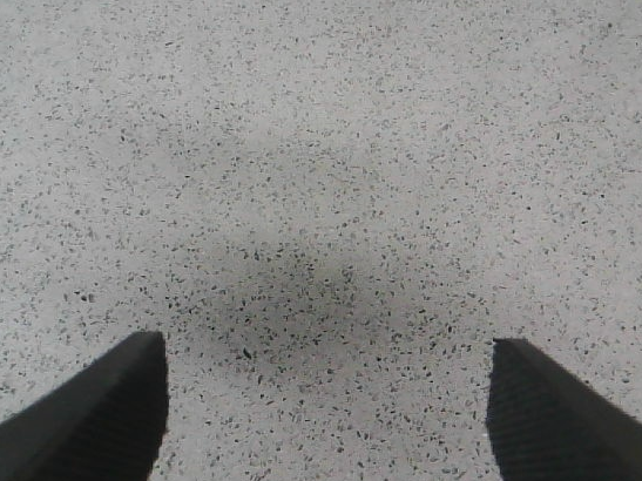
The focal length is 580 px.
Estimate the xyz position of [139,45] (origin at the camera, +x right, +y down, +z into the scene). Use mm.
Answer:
(-110, -118, 353)

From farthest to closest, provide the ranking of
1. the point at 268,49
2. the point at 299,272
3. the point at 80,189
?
1. the point at 268,49
2. the point at 80,189
3. the point at 299,272

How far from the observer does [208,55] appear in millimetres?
350

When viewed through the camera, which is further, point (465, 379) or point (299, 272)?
point (299, 272)

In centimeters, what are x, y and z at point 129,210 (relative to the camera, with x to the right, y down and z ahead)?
(-10.1, -1.6, 30.8)

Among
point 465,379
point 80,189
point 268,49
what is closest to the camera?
point 465,379

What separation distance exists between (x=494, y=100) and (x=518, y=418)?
0.266 meters

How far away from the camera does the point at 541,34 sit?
0.354 metres

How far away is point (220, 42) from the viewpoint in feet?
1.160

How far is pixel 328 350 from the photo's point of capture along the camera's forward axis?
27.7cm

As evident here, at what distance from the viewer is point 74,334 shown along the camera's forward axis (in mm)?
282

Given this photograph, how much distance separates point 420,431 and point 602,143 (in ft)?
0.622

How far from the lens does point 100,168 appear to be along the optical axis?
0.319 m

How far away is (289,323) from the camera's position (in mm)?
283

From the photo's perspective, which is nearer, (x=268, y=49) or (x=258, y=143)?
(x=258, y=143)

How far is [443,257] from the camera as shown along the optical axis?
29.6 centimetres

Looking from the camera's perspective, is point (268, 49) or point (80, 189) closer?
point (80, 189)

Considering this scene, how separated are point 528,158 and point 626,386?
127 mm

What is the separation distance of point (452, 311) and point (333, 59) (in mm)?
167

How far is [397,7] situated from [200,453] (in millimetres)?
281

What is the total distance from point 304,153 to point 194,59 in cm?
9.4

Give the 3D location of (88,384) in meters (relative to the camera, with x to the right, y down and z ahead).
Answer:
(-0.036, 0.022, 0.091)

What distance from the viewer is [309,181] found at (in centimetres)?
31.5
